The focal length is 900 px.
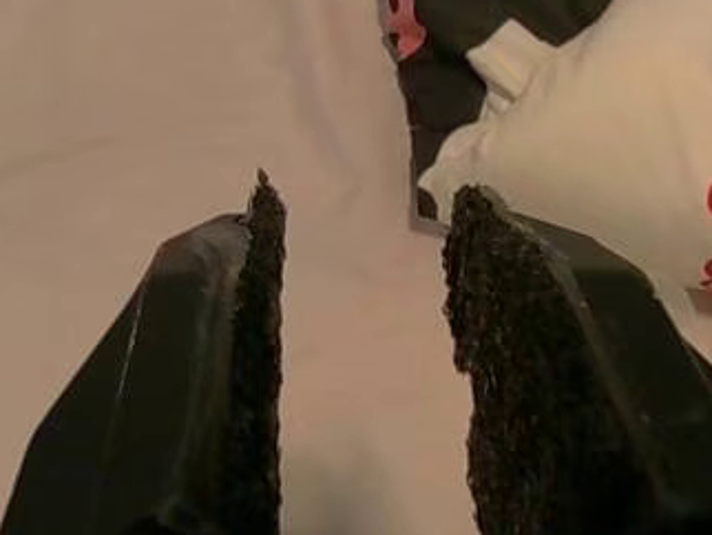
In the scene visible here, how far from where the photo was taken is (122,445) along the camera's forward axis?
0.066 metres

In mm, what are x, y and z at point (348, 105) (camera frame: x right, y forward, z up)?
(-3, 421, 77)

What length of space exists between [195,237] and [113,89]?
14.73 inches

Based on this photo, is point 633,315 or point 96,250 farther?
point 96,250

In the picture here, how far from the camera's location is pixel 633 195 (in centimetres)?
32.4

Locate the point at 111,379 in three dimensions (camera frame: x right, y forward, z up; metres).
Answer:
(-0.020, 0.072, -0.009)

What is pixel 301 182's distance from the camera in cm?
40.7

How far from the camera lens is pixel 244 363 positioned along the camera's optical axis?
7.5 centimetres

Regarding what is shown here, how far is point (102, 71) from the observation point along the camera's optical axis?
0.440m

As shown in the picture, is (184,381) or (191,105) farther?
(191,105)

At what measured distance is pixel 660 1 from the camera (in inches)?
13.19

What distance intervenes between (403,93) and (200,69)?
0.103 meters

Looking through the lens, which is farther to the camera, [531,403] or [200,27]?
[200,27]

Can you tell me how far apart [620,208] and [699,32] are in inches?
2.72

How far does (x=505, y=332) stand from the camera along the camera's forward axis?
0.091 m

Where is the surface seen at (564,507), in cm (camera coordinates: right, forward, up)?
(1.6, 7.5, -1.9)

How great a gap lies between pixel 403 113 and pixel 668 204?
0.453 feet

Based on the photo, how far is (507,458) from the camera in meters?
0.089

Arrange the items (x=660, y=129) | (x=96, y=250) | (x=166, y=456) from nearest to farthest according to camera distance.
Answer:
(x=166, y=456) → (x=660, y=129) → (x=96, y=250)

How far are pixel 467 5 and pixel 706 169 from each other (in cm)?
12.9

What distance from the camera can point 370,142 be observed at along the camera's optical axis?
413 millimetres

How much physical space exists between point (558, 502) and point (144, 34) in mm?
416

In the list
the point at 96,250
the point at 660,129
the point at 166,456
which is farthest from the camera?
the point at 96,250
